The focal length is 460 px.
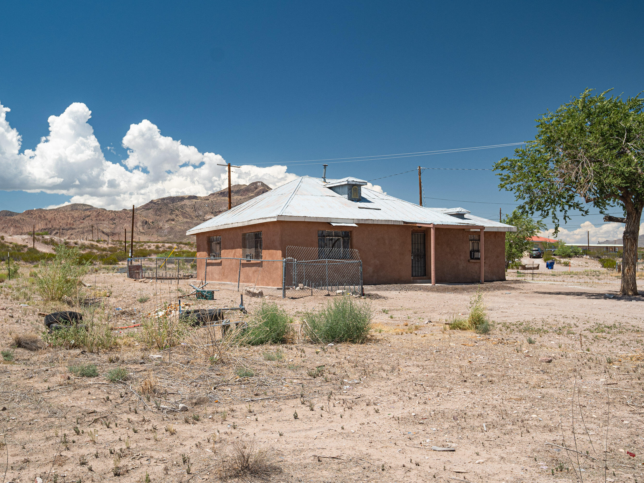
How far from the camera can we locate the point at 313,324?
29.5 ft

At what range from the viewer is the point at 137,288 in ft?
58.7

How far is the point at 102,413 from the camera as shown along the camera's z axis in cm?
487

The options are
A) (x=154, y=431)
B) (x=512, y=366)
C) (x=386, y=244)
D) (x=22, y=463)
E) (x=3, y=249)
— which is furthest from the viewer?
(x=3, y=249)

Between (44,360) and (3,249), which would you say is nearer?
(44,360)

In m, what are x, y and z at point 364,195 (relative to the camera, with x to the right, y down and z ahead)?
(2.28, -2.47, 25.11)

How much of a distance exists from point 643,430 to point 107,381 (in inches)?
237

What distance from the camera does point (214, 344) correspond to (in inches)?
278

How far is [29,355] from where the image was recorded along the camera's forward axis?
7273 mm

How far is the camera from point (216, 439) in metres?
4.27

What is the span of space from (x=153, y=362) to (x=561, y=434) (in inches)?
215

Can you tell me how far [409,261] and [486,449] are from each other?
1834 centimetres

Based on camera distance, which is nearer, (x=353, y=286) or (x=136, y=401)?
(x=136, y=401)

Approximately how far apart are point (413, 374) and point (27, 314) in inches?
380

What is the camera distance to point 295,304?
564 inches

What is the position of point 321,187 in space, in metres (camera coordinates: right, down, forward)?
(-0.04, -2.93, 24.82)

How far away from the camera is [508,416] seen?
4.89 m

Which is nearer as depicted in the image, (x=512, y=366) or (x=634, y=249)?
(x=512, y=366)

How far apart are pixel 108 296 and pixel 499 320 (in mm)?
11842

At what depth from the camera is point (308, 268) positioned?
61.5 ft

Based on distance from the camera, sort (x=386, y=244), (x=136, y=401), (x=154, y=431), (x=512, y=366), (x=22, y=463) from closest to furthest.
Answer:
(x=22, y=463) → (x=154, y=431) → (x=136, y=401) → (x=512, y=366) → (x=386, y=244)

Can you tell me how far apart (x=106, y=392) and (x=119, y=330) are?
4123 millimetres

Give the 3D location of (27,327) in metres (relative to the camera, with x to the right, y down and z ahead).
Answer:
(-6.24, 1.81, 9.64)
